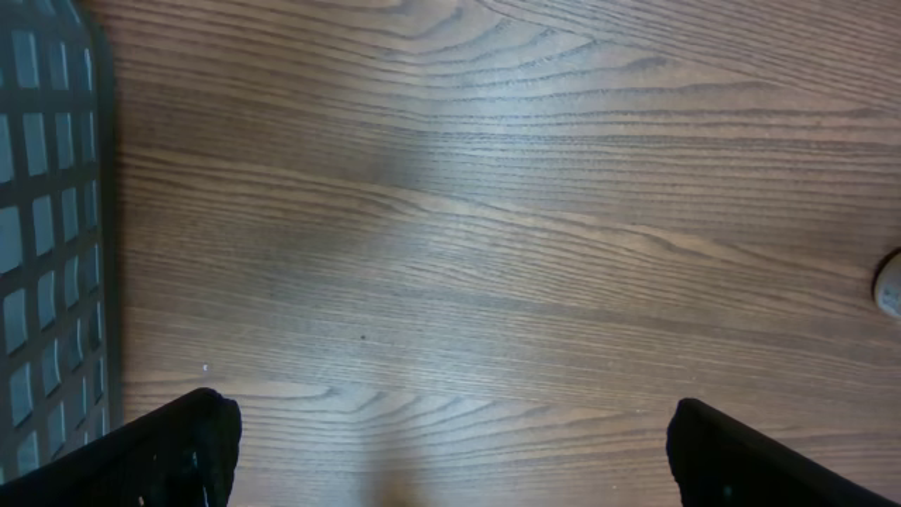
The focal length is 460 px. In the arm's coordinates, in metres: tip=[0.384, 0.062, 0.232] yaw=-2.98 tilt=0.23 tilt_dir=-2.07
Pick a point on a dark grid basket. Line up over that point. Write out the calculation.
Dark grid basket: at (61, 407)
Where the gripper would land: (402, 211)
Error right in the picture ≈ -0.183 m
Error up in the picture ≈ -0.084 m
Picture right, in the arm's axes = (cos(yaw), sin(yaw)) = (cos(-2.98), sin(-2.98)) = (-0.987, -0.161)
Picture up, in the arm's axes = (-sin(yaw), cos(yaw)) = (0.161, -0.987)
Move = error right × picture right + error up × picture up = -0.183 × (-0.987, -0.161) + (-0.084) × (0.161, -0.987) = (0.167, 0.112) m
Goal = tip + move = (0.384, 0.062) + (0.167, 0.112) = (0.551, 0.174) m
Length of the move = √(0.167² + 0.112²) = 0.201 m
Lined up to begin with (within 0.02 m)? 0.201 ≥ 0.02, so no
